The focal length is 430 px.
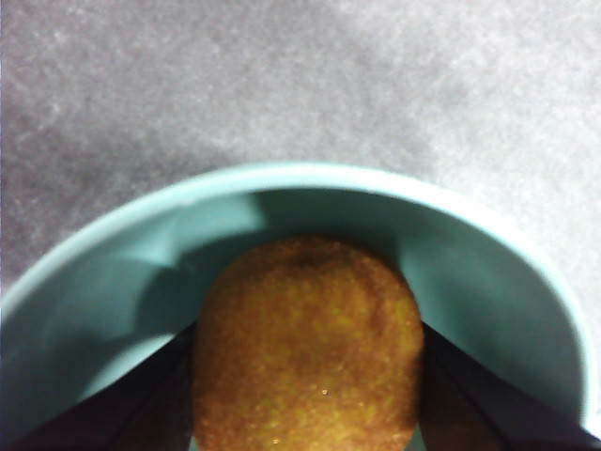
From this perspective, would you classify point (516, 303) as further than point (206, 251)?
No

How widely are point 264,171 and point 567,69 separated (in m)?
0.100

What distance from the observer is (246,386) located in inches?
3.07

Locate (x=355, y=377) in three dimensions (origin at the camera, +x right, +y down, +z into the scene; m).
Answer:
(0.009, 0.028, 0.079)

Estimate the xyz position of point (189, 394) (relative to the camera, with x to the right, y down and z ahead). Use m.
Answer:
(-0.027, 0.039, 0.099)

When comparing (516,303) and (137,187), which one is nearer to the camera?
(516,303)

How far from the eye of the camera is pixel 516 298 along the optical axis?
0.085 metres

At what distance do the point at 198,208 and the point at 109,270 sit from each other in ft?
0.079

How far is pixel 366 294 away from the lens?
0.290ft

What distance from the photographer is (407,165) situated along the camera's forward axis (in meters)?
0.121

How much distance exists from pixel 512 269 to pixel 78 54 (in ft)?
0.351

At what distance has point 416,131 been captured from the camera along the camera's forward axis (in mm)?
118

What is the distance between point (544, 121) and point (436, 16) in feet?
0.142

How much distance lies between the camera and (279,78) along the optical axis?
0.109 meters

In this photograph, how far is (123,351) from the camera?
11.4 cm

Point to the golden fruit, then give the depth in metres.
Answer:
[309,344], 0.079 metres

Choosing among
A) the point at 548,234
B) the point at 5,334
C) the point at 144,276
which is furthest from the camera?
the point at 548,234

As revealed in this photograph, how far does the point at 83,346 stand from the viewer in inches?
4.01
